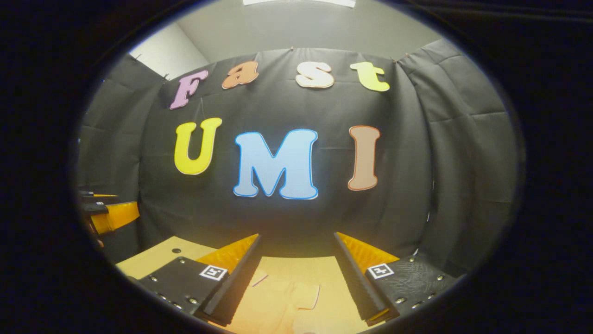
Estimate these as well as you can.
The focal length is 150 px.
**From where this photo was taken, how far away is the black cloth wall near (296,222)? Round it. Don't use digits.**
Twenty-four inches.

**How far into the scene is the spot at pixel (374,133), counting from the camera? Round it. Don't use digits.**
Twenty-four inches.

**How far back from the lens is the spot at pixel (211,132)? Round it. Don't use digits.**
Twenty-four inches.

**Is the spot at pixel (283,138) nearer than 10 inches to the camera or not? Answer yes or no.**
No.

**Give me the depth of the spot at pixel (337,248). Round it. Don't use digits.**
Five inches.

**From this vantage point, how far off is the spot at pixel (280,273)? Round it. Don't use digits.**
Nineteen inches.

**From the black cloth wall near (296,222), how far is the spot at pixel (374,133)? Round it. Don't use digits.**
Twenty-two inches.

